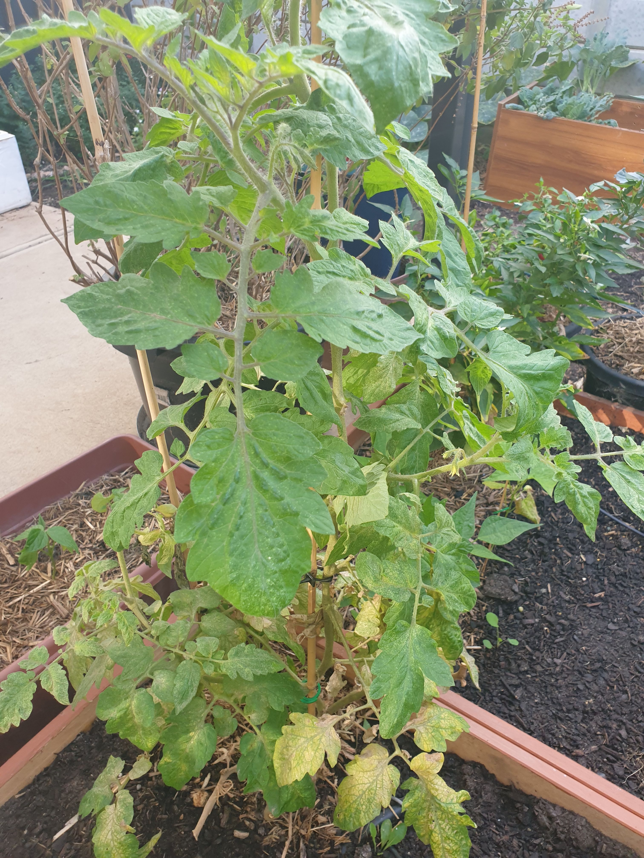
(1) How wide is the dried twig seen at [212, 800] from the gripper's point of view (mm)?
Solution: 10 mm
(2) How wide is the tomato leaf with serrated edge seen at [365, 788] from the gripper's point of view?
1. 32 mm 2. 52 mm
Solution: 2.
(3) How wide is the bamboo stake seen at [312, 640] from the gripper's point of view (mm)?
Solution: 8 mm
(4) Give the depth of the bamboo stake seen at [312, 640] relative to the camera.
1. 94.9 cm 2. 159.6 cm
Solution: 1.
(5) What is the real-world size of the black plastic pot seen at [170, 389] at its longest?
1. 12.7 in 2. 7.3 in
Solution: 1.
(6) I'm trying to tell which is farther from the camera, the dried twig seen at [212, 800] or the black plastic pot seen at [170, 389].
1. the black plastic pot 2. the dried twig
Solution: 1.
